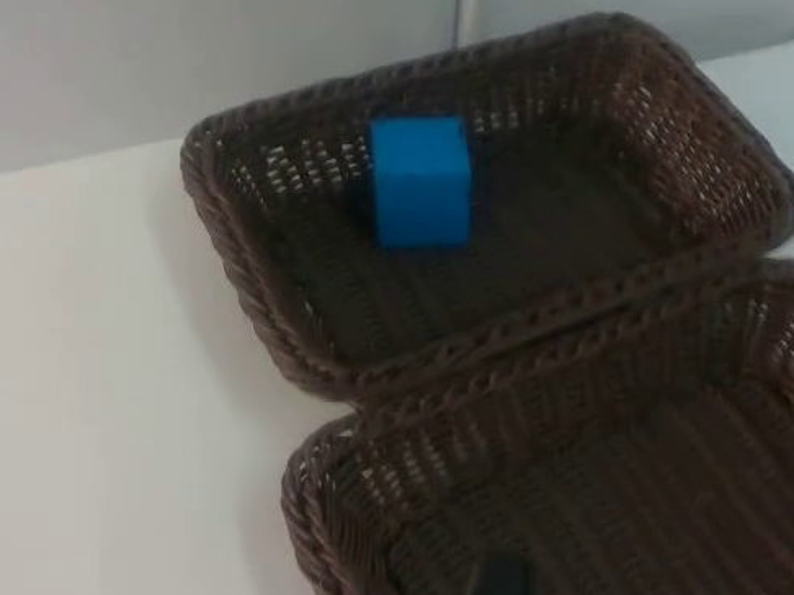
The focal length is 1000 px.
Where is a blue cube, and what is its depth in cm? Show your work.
Pixel: (422, 170)
Edge pixels: (419, 117), (425, 245)
Size in the image = √((425 − 419)² + (245 − 117)²) = 128 px
Actual size ≈ 6.8 cm
Distance = focal length × actual size / size in the image = 1000 × 6.8 / 128 = 53.1 cm
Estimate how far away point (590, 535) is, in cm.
47.0
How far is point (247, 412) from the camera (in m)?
0.506
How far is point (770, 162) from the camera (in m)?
0.546
